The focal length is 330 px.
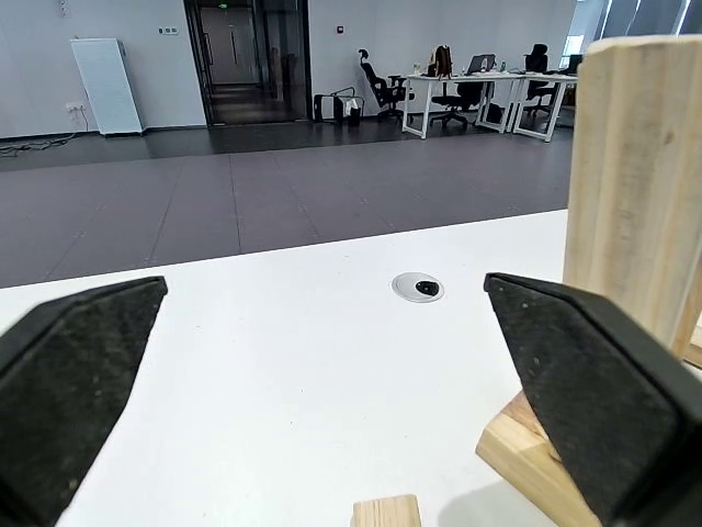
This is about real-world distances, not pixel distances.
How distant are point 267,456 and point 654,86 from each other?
0.269m

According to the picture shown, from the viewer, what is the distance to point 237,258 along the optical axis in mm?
484

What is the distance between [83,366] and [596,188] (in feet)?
0.524

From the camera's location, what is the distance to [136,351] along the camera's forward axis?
8.6 cm

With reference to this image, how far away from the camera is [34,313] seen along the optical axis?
0.064 m

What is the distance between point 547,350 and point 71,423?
98 mm

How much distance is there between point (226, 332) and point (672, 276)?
339 millimetres

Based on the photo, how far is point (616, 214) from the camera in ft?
0.387

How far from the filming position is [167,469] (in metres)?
0.224

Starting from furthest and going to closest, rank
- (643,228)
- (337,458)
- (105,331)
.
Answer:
(337,458) > (643,228) > (105,331)

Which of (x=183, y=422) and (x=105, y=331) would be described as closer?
(x=105, y=331)

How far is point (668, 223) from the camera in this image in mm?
109

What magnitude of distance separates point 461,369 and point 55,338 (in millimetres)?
299

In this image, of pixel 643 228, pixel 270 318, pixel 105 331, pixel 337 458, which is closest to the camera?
pixel 105 331

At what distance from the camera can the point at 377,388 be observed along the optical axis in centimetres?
28.5

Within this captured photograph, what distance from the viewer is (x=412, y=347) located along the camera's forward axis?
1.078ft

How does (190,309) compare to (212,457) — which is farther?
(190,309)

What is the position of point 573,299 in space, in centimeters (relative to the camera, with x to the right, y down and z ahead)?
(4.5, 0.5, 6.7)

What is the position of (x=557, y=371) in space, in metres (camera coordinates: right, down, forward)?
(0.043, 0.020, 0.069)

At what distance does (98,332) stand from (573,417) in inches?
3.94

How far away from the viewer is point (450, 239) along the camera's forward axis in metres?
0.543

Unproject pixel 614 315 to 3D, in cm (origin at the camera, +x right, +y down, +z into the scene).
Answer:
(5.0, 0.7, 6.2)

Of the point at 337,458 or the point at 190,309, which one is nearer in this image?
the point at 337,458
